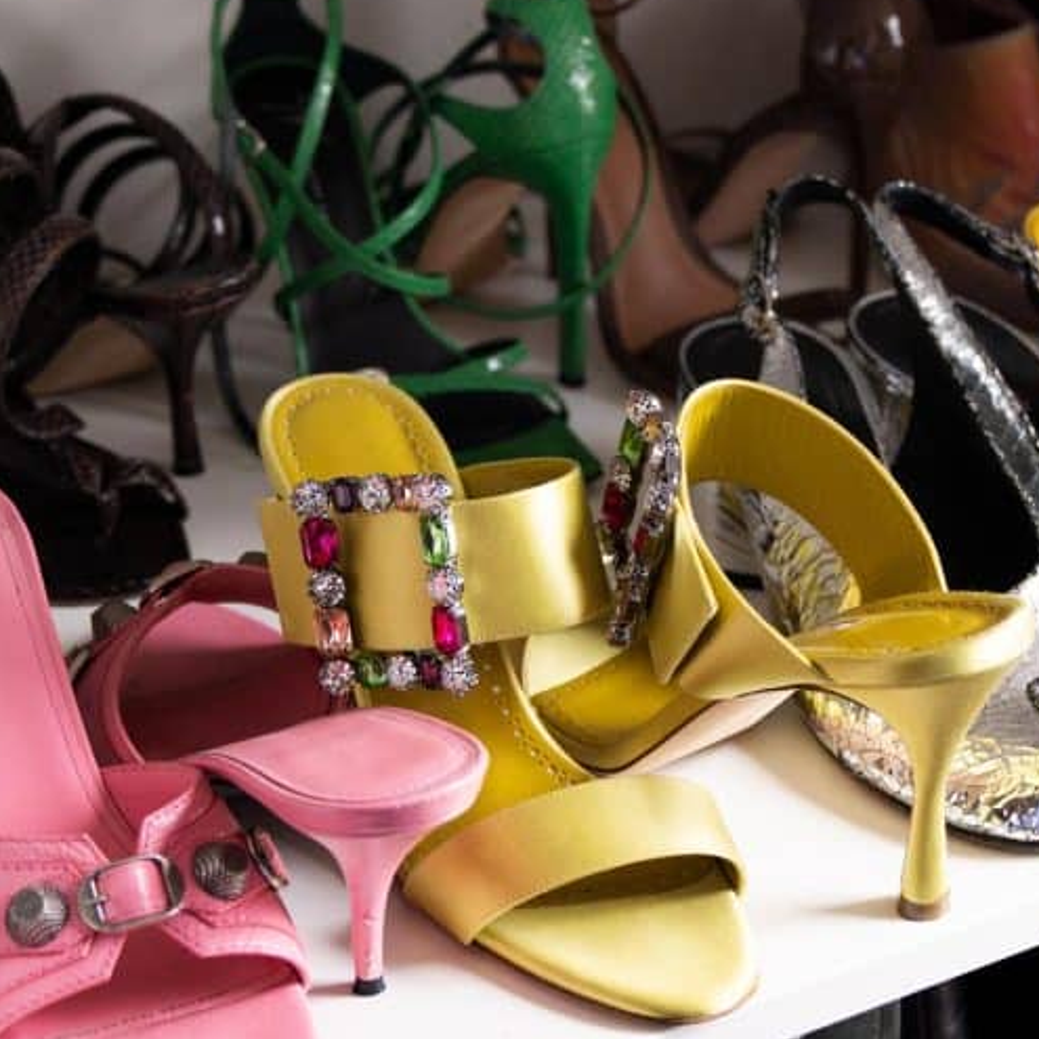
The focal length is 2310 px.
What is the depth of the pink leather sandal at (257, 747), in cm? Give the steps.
Edges: (111, 607), (400, 871)
Real span: about 13.3 cm
Apparent span = sqrt((400 - 111)^2 + (871 - 607)^2) = 391 px
Depth = focal length * real span / apparent span = 2310 * 13.3 / 391 = 78.6 cm
